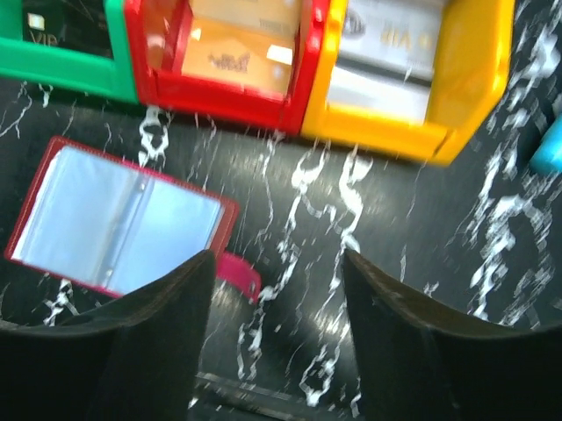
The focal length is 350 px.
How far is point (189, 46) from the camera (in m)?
0.275
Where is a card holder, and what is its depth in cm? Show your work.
Location: (106, 224)
Endpoints: (101, 289), (144, 170)
Apparent size = √((144 - 101)² + (289 - 170)²) = 127 px
Physical size ≈ 9.9 cm
Depth = focal length × physical size / apparent size = 350 × 9.9 / 127 = 27.3 cm
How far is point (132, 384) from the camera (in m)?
0.057
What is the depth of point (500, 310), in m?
0.298
